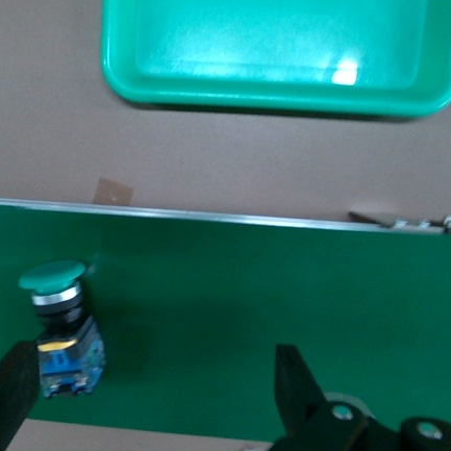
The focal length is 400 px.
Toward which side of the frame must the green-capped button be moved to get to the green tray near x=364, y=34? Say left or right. right
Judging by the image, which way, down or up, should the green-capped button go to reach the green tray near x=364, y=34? up
